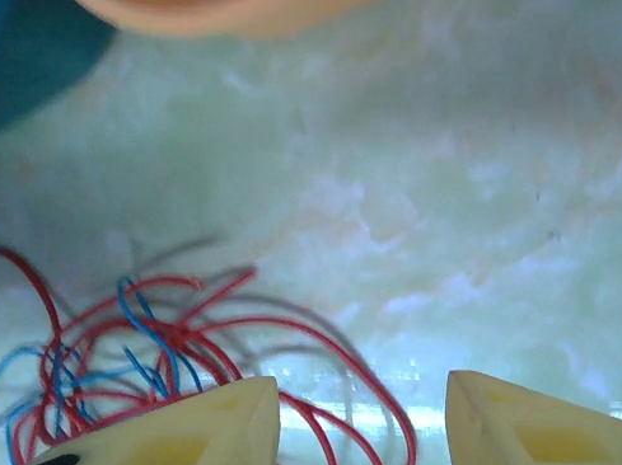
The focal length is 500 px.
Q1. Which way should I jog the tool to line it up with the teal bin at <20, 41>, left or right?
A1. left

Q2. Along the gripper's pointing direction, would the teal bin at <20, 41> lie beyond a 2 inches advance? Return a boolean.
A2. true

